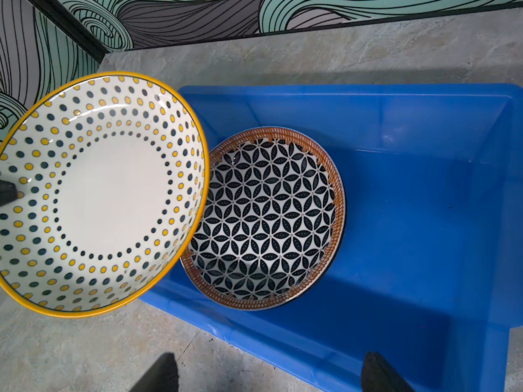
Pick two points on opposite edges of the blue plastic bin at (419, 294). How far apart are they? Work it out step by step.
Physical span ≈ 23.8 cm
Opposite edges: (319, 388), (375, 85)
Apparent span = √((375 - 319)² + (388 - 85)²) = 308 px
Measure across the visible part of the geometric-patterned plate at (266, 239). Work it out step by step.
Physical span ≈ 19.7 cm
Opposite edges: (244, 309), (294, 130)
Apparent span = √((294 - 244)² + (309 - 130)²) = 186 px
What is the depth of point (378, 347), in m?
0.271
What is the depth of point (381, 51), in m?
0.381
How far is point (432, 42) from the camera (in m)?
0.357
